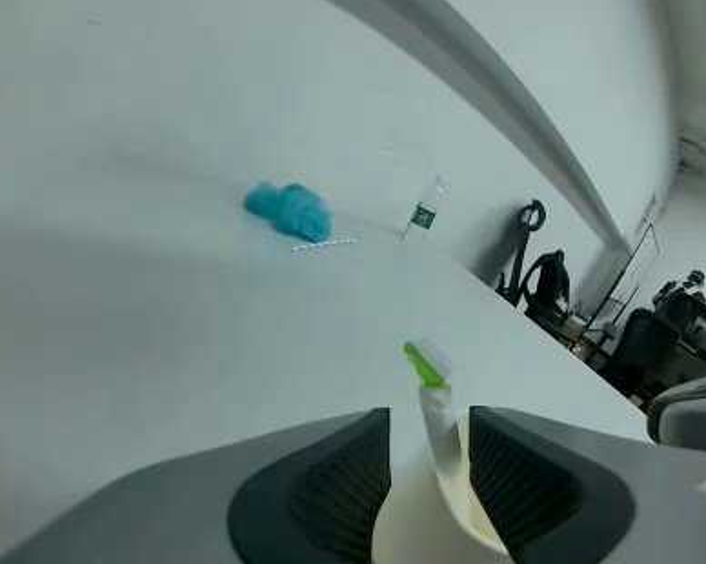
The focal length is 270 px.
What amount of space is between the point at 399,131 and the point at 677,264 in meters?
4.113

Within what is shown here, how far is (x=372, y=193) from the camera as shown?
984 mm

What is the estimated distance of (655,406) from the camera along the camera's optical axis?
73 millimetres

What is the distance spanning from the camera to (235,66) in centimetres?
63.4

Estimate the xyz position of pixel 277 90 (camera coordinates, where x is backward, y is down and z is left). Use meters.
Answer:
(-0.705, -0.537, 0.237)

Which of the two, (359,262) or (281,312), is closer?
(281,312)

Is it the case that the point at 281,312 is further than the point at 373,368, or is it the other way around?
the point at 281,312

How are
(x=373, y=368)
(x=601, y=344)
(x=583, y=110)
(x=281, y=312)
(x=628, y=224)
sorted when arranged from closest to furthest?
1. (x=373, y=368)
2. (x=281, y=312)
3. (x=583, y=110)
4. (x=601, y=344)
5. (x=628, y=224)

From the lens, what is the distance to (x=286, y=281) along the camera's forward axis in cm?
37.5

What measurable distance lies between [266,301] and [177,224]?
0.687 ft

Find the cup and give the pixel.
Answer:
[432,533]

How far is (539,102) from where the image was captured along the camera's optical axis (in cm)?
83.2

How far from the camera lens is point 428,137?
936 millimetres

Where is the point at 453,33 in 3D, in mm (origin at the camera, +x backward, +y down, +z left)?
(-695, -847, -287)

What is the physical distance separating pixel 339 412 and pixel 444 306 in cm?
32.7

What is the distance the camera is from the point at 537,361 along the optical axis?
1.337 ft

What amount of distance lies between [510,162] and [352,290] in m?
1.197

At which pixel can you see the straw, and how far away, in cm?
[324,244], 54.1 cm

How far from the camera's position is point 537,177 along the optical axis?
124.7cm
